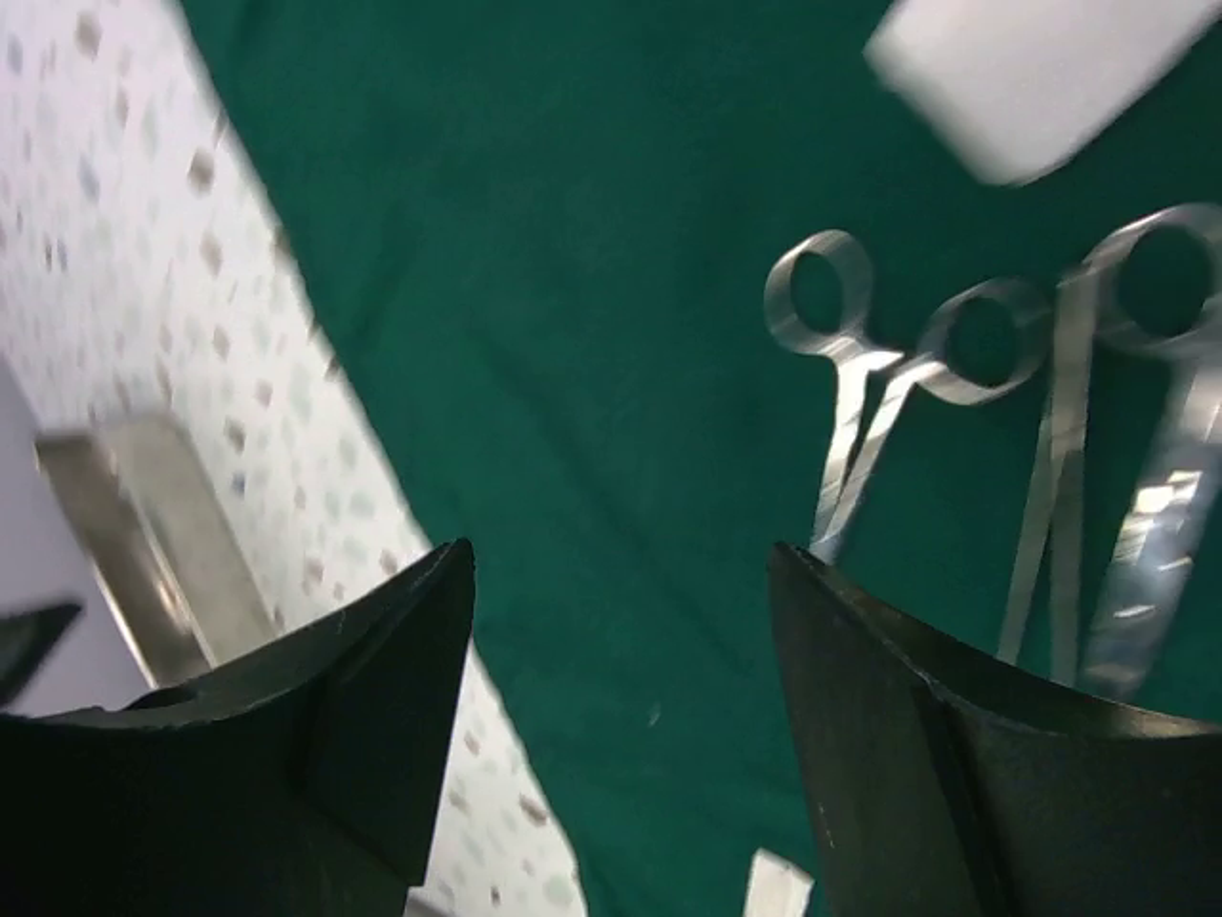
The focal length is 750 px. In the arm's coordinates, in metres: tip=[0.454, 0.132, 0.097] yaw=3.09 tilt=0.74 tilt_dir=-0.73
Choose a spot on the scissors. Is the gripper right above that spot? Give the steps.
Scissors: pixel (854, 354)
Spot straight below the gripper: (796, 430)
Offset right in the image ≈ 0.014 m
Offset up in the image ≈ 0.025 m
Image right, in the arm's axes = (cos(yaw), sin(yaw)) = (cos(3.09), sin(3.09)) = (-0.999, 0.052)
Image up, in the arm's axes = (-sin(yaw), cos(yaw)) = (-0.052, -0.999)
Move = offset right × image right + offset up × image up = 0.014 × (-0.999, 0.052) + 0.025 × (-0.052, -0.999) = (-0.015, -0.024) m
Goal = tip + move = (0.454, 0.132) + (-0.015, -0.024) = (0.439, 0.108) m
Length of the move = √((-0.015)² + (-0.024)²) = 0.028 m
Lined up (within 0.02 m)? 0.028 ≥ 0.02, so no
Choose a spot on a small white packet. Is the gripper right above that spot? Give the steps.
Small white packet: pixel (1016, 81)
Spot straight below the gripper: (796, 430)
Offset right in the image ≈ 0.042 m
Offset up in the image ≈ 0.087 m
Image right, in the arm's axes = (cos(yaw), sin(yaw)) = (cos(3.09), sin(3.09)) = (-0.999, 0.052)
Image up, in the arm's axes = (-sin(yaw), cos(yaw)) = (-0.052, -0.999)
Move = offset right × image right + offset up × image up = 0.042 × (-0.999, 0.052) + 0.087 × (-0.052, -0.999) = (-0.046, -0.085) m
Goal = tip + move = (0.454, 0.132) + (-0.046, -0.085) = (0.408, 0.047) m
Length of the move = √((-0.046)² + (-0.085)²) = 0.097 m
Lined up (within 0.02 m)? 0.097 ≥ 0.02, so no
